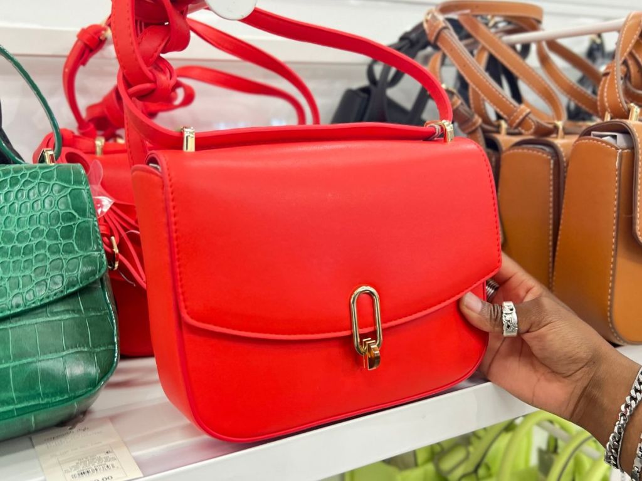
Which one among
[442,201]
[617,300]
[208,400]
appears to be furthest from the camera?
[617,300]

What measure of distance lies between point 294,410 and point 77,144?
379 millimetres

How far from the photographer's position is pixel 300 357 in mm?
424

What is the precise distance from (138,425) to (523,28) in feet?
2.62

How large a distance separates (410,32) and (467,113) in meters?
0.17

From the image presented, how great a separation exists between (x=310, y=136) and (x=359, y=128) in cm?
4

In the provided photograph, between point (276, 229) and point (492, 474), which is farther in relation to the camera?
point (492, 474)

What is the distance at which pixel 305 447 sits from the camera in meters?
0.43

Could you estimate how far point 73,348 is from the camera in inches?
15.9

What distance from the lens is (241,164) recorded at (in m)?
0.40

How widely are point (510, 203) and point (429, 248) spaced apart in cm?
29

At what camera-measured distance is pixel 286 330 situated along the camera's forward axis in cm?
41

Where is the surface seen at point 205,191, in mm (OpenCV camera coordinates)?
(-77, -33, 387)

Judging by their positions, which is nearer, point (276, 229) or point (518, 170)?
point (276, 229)

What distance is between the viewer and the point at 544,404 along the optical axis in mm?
533

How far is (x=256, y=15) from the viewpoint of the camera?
0.51 m

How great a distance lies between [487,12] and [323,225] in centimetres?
55

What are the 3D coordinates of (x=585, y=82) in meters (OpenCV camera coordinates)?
(0.48, -0.29, 1.06)

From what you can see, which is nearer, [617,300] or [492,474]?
[617,300]

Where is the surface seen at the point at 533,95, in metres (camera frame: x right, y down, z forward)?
(0.41, -0.28, 1.11)

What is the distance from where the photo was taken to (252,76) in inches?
32.4

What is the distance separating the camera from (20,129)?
2.25ft

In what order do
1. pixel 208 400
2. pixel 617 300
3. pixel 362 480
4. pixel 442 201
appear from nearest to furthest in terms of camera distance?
pixel 208 400 < pixel 442 201 < pixel 617 300 < pixel 362 480
